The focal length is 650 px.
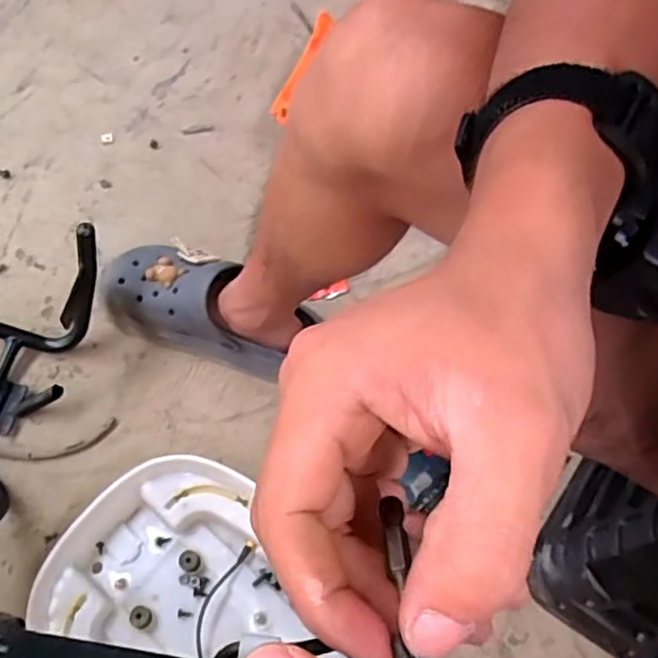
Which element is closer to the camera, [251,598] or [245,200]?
[251,598]

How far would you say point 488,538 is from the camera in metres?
0.15

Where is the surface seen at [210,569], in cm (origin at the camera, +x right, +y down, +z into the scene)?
(-11.9, 23.6, 62.1)

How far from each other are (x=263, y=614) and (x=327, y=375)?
1.675 ft

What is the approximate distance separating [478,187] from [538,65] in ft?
0.18

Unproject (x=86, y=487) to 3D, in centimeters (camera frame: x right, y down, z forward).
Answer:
(-26.0, 16.9, 65.9)

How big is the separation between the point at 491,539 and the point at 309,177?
30.7 cm

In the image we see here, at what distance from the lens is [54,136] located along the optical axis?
853 millimetres

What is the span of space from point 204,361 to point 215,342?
4.4 cm

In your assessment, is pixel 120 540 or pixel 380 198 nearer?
pixel 380 198

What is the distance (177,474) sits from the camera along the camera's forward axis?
2.080 ft

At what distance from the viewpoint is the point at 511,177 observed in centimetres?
21.8

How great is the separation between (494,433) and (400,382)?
0.03 meters

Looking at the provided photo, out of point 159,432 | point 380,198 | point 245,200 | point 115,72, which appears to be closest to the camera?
point 380,198

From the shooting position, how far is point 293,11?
98.3 centimetres

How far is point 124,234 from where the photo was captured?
789 mm

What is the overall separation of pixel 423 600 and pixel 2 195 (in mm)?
831

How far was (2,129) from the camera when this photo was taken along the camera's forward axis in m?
0.86

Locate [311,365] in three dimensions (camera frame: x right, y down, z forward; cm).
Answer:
(-0.6, 1.0, 16.6)

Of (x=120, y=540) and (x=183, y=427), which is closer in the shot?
(x=120, y=540)

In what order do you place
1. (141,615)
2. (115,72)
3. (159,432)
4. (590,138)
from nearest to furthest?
1. (590,138)
2. (141,615)
3. (159,432)
4. (115,72)

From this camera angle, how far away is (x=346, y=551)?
0.577 feet

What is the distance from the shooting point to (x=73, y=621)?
57.8 centimetres
